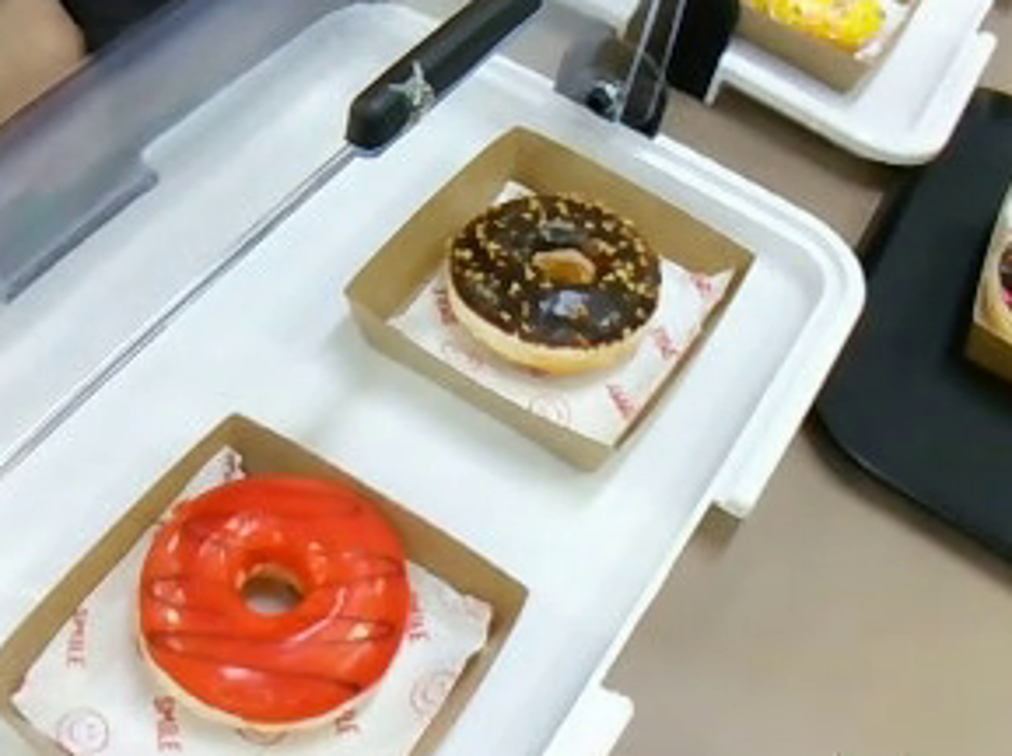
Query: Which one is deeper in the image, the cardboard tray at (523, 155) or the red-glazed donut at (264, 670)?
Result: the cardboard tray
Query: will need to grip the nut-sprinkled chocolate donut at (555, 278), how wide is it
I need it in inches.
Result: 3.7 in
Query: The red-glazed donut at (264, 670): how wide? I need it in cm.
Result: 9.2 cm
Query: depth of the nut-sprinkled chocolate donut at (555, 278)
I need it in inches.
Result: 21.3 in
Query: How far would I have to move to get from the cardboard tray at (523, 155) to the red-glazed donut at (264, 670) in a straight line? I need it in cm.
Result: 29.7 cm
